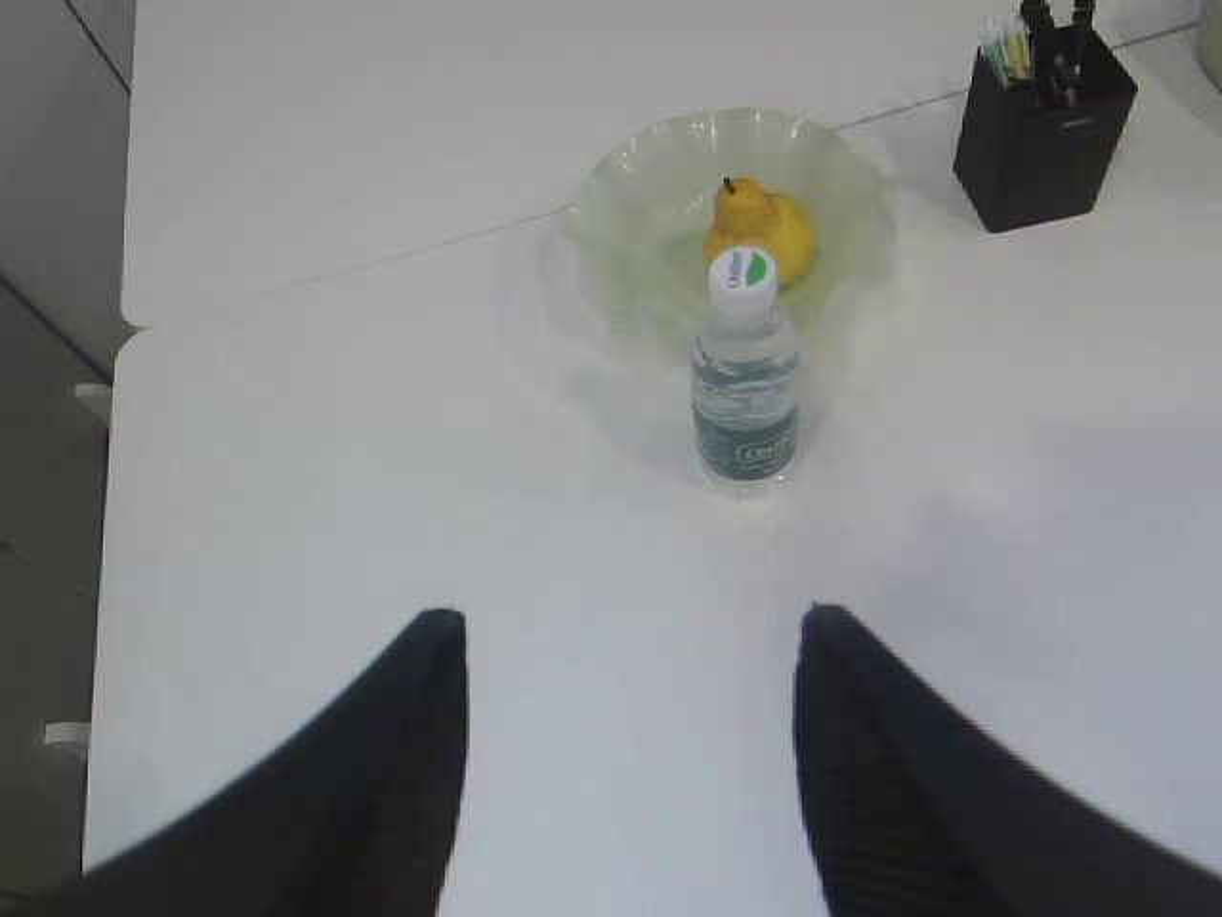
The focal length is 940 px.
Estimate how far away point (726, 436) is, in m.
0.512
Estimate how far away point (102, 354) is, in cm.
159.0
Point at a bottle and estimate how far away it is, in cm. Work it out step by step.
Location: (745, 358)
Opposite edges: (692, 363), (799, 363)
Apparent size = 799 − 692 = 107 px
True size ≈ 5.4 cm
Depth = focal length × true size ÷ apparent size = 940 × 5.4 ÷ 107 = 47.4 cm
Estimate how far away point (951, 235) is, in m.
0.659
